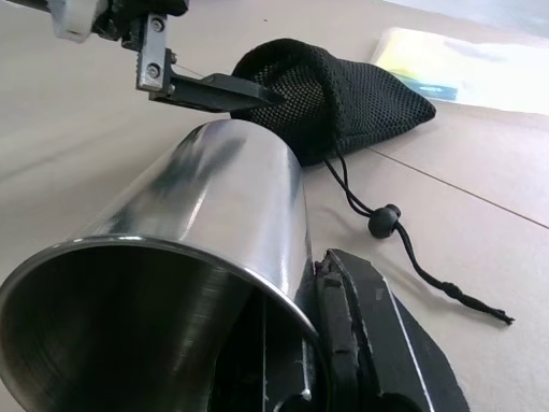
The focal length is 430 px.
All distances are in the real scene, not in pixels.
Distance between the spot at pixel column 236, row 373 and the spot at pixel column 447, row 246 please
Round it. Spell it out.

twenty centimetres

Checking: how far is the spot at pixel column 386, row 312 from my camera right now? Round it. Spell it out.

seven centimetres

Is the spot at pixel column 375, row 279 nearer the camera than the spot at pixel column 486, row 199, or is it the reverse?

the spot at pixel column 375, row 279

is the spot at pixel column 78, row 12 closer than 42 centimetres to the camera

yes

